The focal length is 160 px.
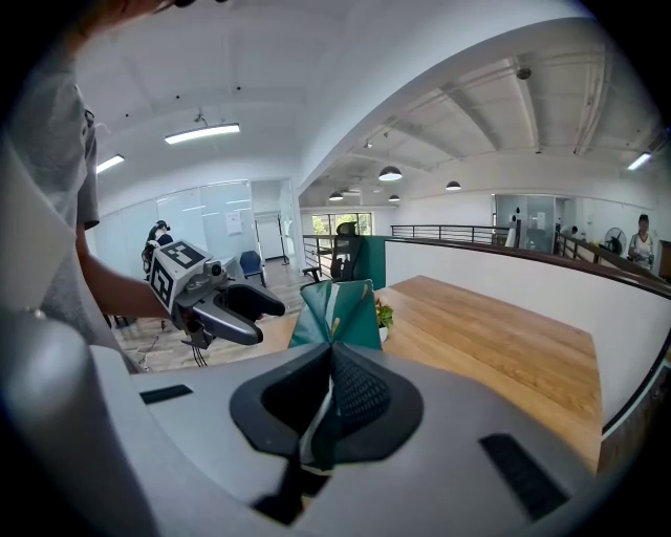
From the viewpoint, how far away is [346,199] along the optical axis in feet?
19.021

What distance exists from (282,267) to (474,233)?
6.640 meters

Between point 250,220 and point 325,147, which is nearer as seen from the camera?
point 325,147

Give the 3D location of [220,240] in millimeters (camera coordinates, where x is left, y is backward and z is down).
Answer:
(2569, -3007, -551)

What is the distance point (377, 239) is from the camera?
4.606 ft

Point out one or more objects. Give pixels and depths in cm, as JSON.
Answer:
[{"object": "pack", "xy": [338, 309], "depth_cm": 13.0}]

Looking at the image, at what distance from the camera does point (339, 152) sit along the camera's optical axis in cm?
196.2

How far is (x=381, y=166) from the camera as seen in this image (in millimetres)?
5201

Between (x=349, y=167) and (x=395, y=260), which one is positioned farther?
(x=349, y=167)

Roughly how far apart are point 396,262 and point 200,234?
384.1cm

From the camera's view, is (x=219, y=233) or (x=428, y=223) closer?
(x=219, y=233)

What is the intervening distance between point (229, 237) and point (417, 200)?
270.94 inches

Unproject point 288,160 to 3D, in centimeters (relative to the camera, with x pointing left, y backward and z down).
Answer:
(113.6, -323.6, -246.2)

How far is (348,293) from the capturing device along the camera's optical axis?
0.139 meters

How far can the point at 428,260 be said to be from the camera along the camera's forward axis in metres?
0.951

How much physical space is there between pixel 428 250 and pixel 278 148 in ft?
12.662

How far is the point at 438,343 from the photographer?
1.386ft

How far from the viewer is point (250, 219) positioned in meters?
3.239
